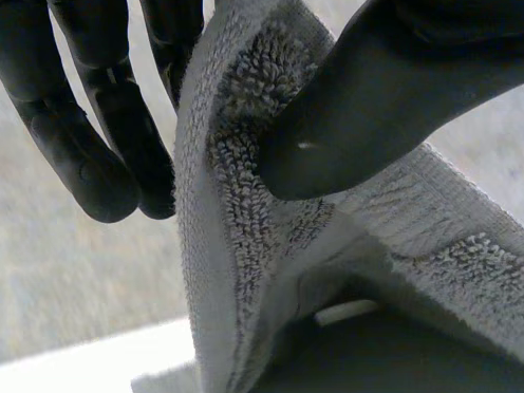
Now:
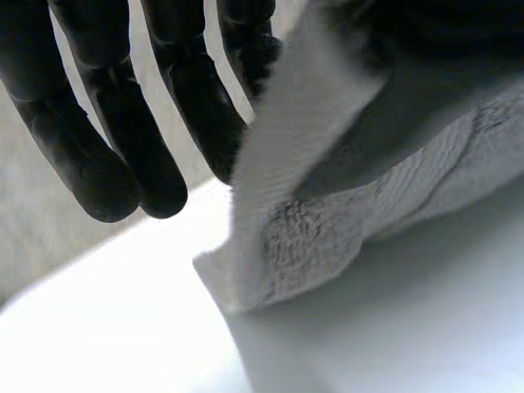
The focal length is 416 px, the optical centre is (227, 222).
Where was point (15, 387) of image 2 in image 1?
out of view
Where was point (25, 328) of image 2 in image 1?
out of view
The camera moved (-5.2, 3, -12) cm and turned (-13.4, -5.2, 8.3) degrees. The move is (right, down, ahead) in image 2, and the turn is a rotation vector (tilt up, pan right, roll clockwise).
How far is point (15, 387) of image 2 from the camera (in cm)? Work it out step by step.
In image 1: out of view, so can't triangulate
Depth ≈ 41.4 cm
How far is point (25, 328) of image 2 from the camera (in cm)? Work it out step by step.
In image 1: out of view, so can't triangulate
Depth ≈ 54.1 cm
